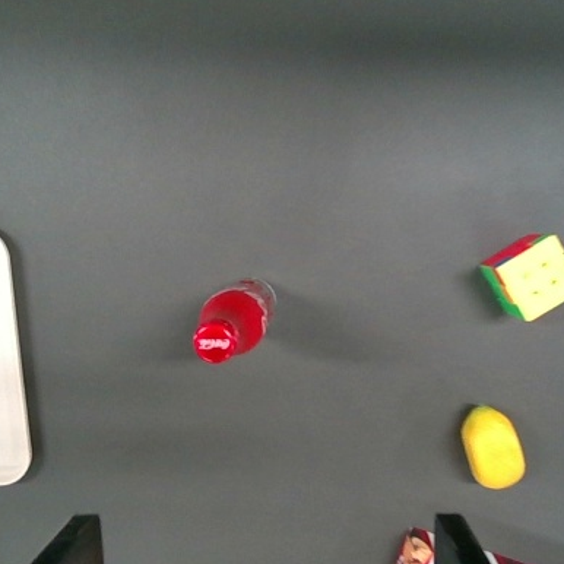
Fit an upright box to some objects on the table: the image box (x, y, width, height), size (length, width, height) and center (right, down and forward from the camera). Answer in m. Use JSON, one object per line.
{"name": "red bottle", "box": [193, 279, 83, 85], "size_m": [0.046, 0.044, 0.184], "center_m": [-0.031, 0.023, 0.457]}
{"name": "yellow mango", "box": [462, 405, 64, 84], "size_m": [0.076, 0.049, 0.049], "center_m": [0.200, 0.156, 0.530]}

